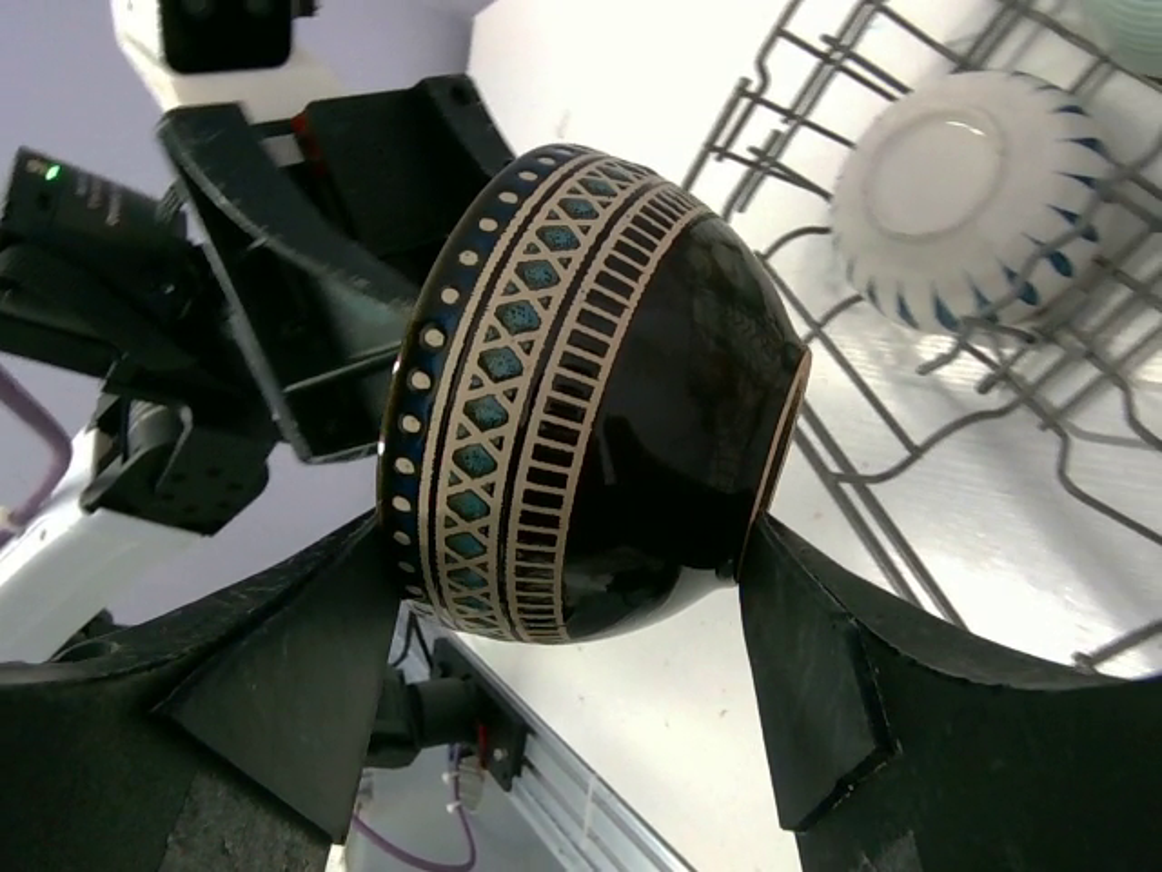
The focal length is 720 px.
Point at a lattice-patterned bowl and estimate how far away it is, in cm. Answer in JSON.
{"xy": [600, 382], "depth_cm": 11.6}
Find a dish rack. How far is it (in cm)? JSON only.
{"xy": [986, 458], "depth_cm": 32.3}
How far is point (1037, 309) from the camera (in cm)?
29.5
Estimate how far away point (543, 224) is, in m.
0.12
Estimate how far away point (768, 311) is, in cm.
14.0
